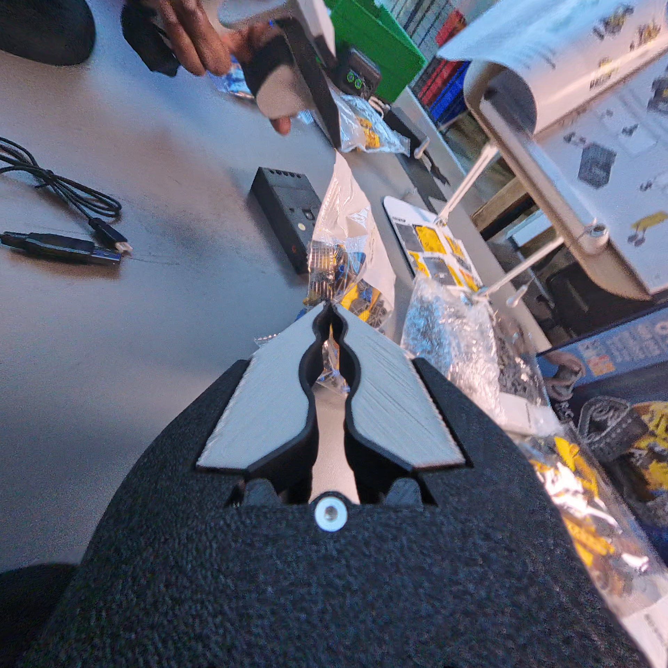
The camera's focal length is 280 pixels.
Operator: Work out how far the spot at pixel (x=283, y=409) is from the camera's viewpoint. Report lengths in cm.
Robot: About 7.7 cm from the camera.
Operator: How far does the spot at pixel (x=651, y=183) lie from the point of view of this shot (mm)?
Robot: 243 mm, roughly.
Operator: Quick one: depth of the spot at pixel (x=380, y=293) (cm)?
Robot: 16.2 cm or so.
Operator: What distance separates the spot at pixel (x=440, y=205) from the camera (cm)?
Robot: The camera is 56.2 cm from the spot at pixel (x=440, y=205).
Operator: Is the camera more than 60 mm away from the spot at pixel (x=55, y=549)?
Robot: yes
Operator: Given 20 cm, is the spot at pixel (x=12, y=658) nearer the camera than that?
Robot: yes
